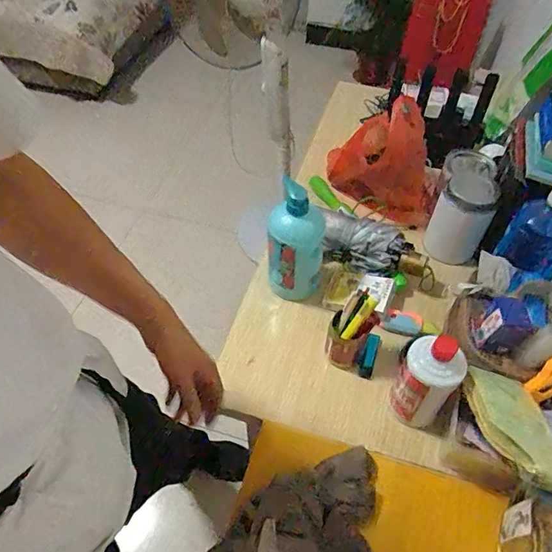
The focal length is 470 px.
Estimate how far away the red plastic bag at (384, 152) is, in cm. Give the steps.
Opposite edges: (402, 94), (403, 225)
Real size ≈ 25.9 cm
Size in the image = √((403 − 402)² + (225 − 94)²) = 131 px
Depth = focal length × real size ÷ size in the image = 470 × 25.9 ÷ 131 = 92.9 cm
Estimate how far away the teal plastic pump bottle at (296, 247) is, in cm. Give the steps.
Opposite edges: (300, 184), (287, 300)
Real size ≈ 20.0 cm
Size in the image = √((300 − 287)² + (300 − 184)²) = 117 px
Depth = focal length × real size ÷ size in the image = 470 × 20.0 ÷ 117 = 80.3 cm
